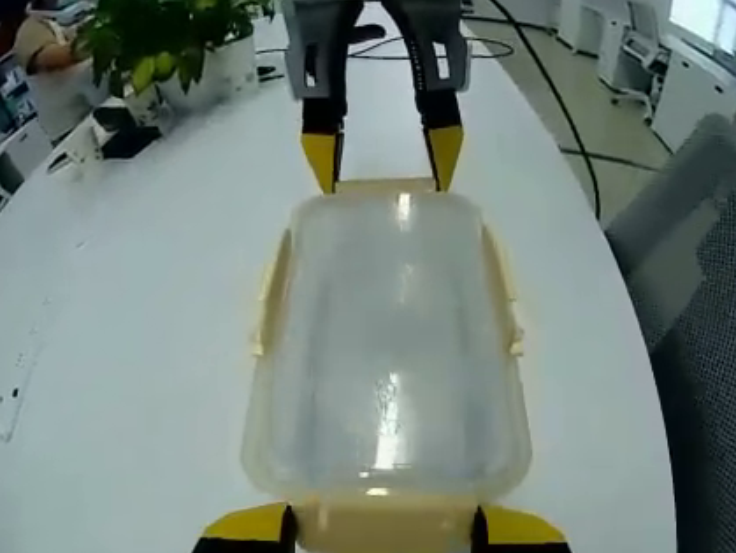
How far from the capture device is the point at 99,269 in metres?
0.34

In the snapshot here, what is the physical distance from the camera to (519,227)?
1.007ft

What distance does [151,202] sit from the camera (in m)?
0.40

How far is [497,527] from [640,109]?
3842mm

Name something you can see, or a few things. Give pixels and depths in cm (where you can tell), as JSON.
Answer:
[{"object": "white table", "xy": [92, 341], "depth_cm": 27.2}, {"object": "potted plant", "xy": [171, 7]}, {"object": "clear plastic food container", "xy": [387, 341]}]

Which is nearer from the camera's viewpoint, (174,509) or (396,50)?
(174,509)

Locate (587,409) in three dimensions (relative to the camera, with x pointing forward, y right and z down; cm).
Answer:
(19.7, 14.1, 8.1)

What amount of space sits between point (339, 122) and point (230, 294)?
0.16 metres

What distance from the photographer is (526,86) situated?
8.789ft

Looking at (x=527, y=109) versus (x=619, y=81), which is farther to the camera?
(x=619, y=81)

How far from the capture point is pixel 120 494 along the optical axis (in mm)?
182

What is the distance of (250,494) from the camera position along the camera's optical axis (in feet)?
0.60

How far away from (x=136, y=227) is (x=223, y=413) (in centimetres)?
27.9

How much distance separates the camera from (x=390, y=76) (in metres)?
0.58

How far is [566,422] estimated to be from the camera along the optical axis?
0.634ft

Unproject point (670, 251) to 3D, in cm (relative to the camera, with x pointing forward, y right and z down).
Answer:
(24.6, 26.1, -3.4)

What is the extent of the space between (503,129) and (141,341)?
46.2 cm

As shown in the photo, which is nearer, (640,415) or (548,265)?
(640,415)
